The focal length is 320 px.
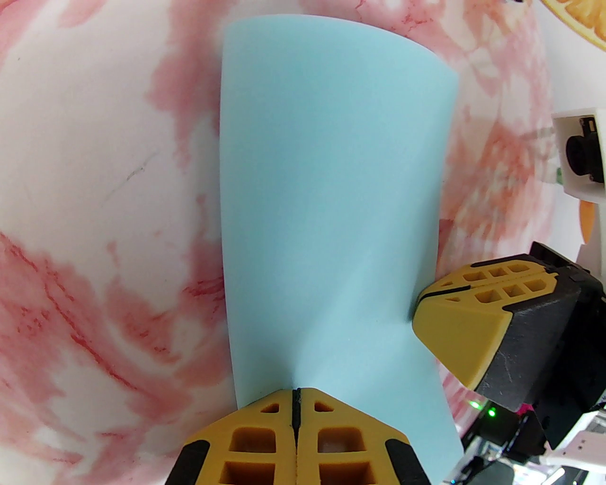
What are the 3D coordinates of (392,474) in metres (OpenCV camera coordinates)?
(0.020, 0.046, 0.049)

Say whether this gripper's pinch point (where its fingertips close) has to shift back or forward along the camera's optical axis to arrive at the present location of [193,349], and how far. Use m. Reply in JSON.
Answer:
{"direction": "back", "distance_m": 0.023}

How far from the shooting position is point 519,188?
0.646ft

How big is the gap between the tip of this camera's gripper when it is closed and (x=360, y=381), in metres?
0.04

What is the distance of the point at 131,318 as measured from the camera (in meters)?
0.06

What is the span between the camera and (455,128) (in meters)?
0.12

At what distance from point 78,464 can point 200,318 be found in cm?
6.0

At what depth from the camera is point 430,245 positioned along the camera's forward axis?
0.12m

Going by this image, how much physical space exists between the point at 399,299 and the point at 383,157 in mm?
54

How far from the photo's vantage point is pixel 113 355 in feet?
0.19

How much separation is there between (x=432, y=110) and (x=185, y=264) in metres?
0.10

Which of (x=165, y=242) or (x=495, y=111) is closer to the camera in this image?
(x=165, y=242)

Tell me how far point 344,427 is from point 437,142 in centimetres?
10.1

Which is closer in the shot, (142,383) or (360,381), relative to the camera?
(142,383)

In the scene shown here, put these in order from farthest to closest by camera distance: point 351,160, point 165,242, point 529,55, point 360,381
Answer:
point 529,55 > point 360,381 > point 351,160 > point 165,242

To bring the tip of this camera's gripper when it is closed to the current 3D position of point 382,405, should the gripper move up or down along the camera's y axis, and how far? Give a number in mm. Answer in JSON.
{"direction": "down", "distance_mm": 29}

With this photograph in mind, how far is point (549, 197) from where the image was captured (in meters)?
0.33

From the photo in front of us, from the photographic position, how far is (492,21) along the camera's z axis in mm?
132

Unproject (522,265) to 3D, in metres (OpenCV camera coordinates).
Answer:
(0.105, 0.010, 0.117)

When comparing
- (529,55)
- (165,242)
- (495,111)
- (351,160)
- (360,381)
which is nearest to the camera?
(165,242)

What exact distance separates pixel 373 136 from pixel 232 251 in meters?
0.05

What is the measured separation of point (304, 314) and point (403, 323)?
0.06m

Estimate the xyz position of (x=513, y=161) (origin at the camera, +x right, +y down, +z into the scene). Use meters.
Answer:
(0.154, -0.058, 0.177)

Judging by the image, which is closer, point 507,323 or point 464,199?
point 507,323

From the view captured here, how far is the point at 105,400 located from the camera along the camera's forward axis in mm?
57

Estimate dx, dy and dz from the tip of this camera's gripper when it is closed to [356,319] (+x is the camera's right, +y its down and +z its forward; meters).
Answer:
(0.025, -0.021, 0.009)

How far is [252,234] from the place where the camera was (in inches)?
2.80
